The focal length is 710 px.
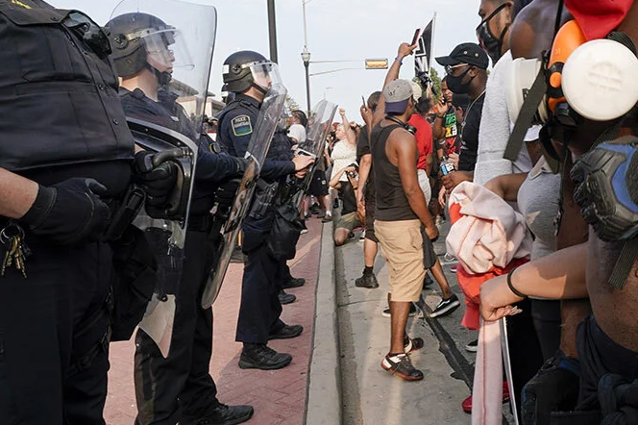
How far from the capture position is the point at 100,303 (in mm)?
2601

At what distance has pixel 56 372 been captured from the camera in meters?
2.29

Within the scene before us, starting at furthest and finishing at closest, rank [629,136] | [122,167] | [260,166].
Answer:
[260,166]
[122,167]
[629,136]

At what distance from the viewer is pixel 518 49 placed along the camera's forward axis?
1964mm

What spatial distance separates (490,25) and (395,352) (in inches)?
105

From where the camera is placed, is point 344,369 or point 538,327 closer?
point 538,327

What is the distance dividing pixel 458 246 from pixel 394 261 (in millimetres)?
3026

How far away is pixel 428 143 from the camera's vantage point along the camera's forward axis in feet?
26.1

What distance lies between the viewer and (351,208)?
38.5ft

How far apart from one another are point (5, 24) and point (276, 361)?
4.00 m

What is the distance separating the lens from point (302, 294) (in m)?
8.79

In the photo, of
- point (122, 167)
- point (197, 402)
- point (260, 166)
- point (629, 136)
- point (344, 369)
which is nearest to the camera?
point (629, 136)

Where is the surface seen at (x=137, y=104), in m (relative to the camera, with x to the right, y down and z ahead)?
(-0.77, -0.49, 3.32)

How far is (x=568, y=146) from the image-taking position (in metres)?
1.67

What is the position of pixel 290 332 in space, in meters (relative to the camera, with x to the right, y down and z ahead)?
(-0.20, 1.06, 6.76)

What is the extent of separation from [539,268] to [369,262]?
6.34 meters

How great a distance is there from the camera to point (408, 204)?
5.96 meters

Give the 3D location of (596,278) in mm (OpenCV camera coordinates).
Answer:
(654, 159, 1610)

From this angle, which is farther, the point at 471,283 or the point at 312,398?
the point at 312,398

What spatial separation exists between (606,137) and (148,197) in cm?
185

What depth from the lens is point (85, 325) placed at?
255 cm

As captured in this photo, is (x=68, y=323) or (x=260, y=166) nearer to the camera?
(x=68, y=323)

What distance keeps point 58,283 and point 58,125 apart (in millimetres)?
470
